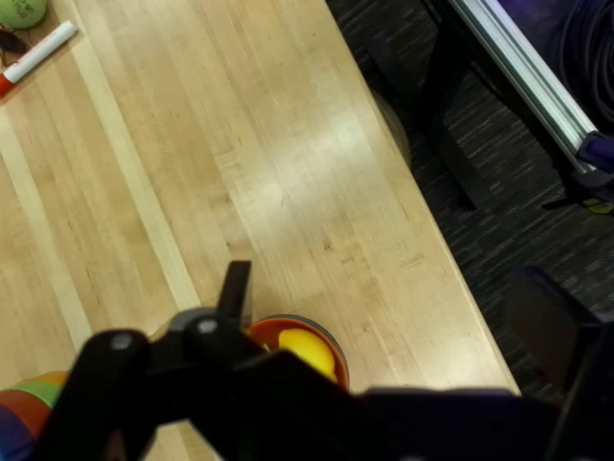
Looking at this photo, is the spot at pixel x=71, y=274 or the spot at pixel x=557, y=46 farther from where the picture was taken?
Looks like the spot at pixel x=71, y=274.
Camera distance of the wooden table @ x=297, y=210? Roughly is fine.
50 centimetres.
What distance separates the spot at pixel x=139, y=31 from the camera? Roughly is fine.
54 centimetres from the camera.
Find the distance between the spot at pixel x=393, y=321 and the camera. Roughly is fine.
It's roughly 48 centimetres from the lens.
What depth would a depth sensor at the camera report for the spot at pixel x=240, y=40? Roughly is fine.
The spot at pixel x=240, y=40 sits about 52 centimetres away.
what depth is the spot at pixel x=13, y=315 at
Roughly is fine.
Maybe 54 centimetres.
